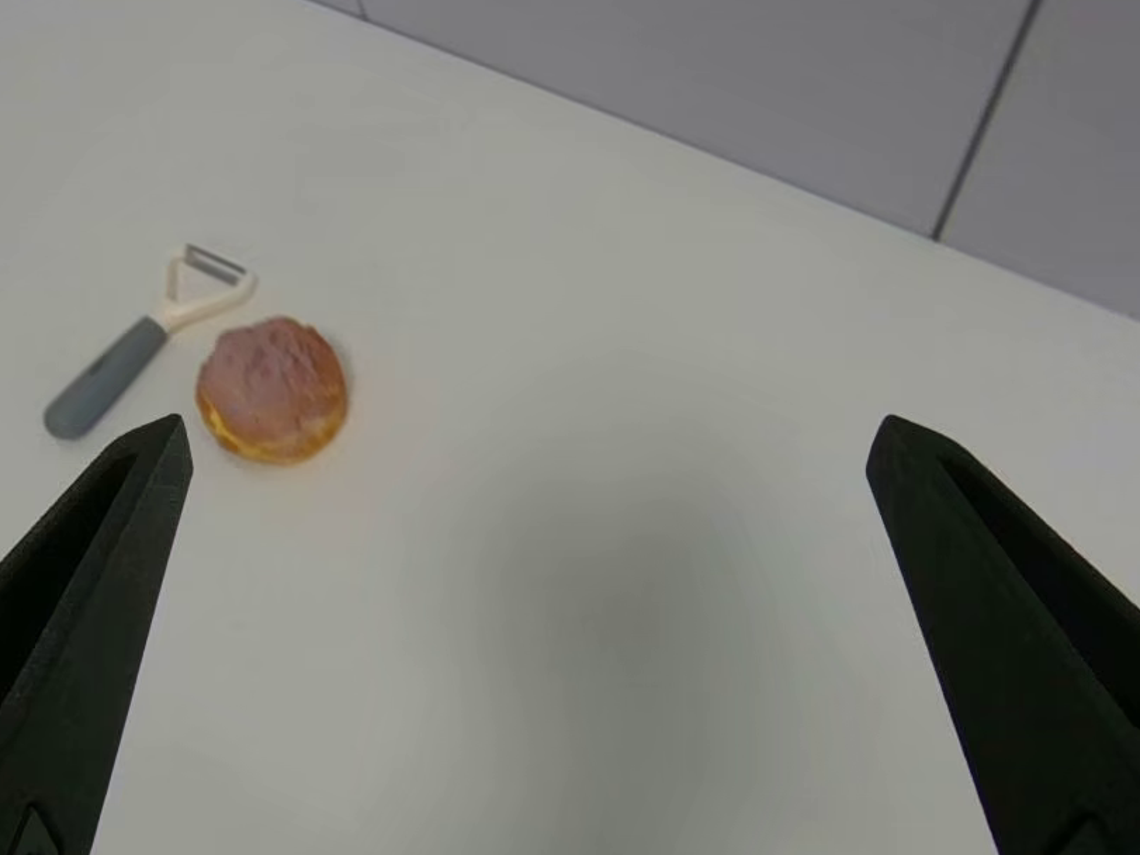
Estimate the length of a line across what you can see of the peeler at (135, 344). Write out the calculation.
Real span ≈ 15.6 cm
Opposite edges: (45, 425), (230, 260)
Span in pixels = √((230 − 45)² + (425 − 260)²) = 248 px
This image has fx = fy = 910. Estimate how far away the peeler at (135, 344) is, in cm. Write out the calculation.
Distance = focal length × real span / span in pixels = 910 × 15.6 / 248 = 57.2 cm
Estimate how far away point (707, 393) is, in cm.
48.7
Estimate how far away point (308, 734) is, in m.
0.436
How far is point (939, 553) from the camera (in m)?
0.111
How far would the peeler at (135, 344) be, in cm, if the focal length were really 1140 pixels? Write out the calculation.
Distance = focal length × real span / span in pixels = 1140 × 15.6 / 248 = 71.7 cm
